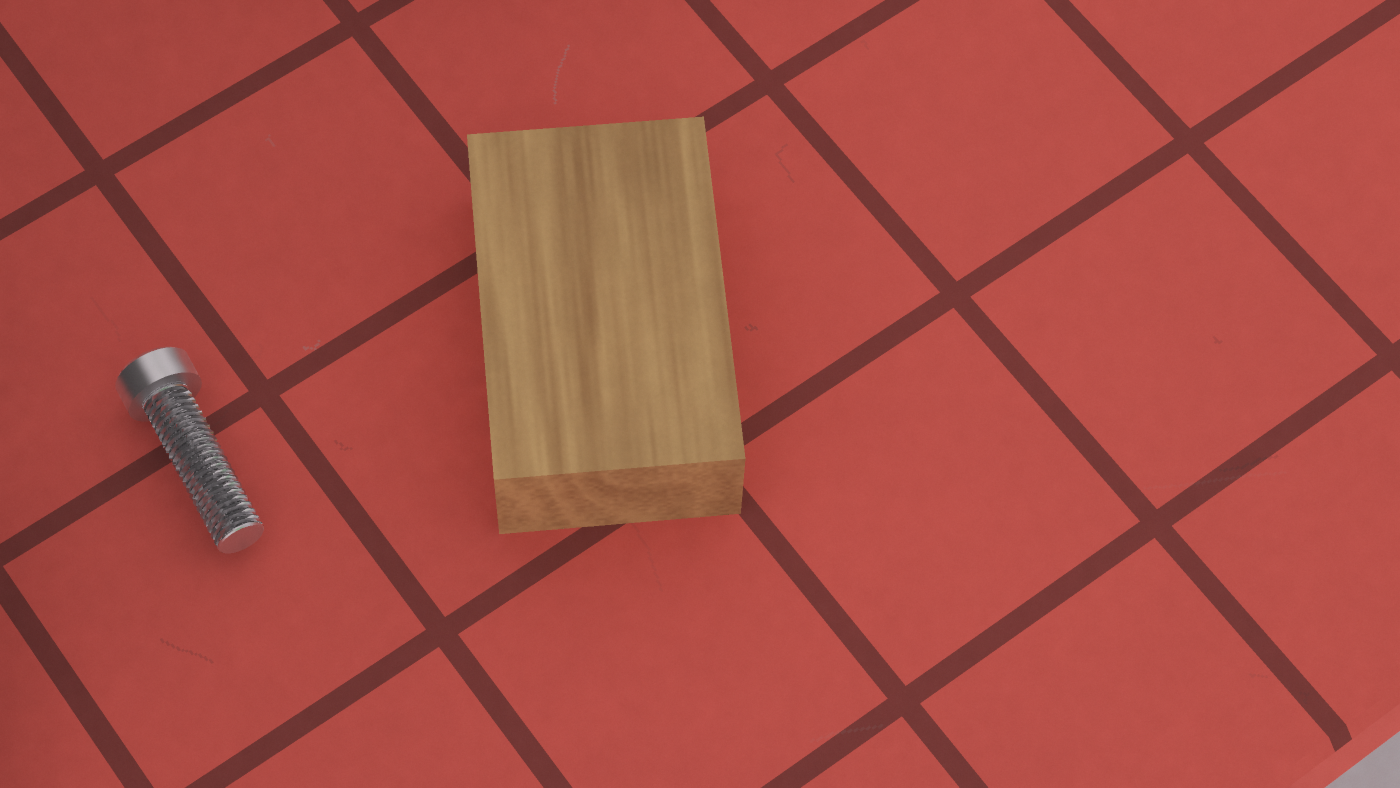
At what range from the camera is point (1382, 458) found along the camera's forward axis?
0.455 metres

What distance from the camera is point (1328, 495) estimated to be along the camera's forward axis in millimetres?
452

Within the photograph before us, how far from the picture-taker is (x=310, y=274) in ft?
1.526

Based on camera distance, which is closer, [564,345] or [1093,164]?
[564,345]

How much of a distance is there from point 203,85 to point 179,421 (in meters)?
0.069

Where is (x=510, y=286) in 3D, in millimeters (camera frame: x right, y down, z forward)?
(-29, -17, 442)

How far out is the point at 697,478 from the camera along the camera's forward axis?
434 millimetres

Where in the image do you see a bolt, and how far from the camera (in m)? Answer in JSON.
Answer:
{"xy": [189, 442], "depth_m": 0.440}

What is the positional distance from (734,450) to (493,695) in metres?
0.052

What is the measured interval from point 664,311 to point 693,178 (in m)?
0.024

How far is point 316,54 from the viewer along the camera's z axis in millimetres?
484

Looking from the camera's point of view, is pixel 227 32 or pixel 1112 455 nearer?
pixel 1112 455

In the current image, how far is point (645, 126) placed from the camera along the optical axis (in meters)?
0.456

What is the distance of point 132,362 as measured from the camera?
1.456 feet

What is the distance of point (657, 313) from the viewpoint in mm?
441

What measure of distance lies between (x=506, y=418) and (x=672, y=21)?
92 mm

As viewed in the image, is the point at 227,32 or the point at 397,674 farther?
the point at 227,32

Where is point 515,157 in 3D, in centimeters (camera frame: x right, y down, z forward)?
(-2.9, -3.7, 45.3)
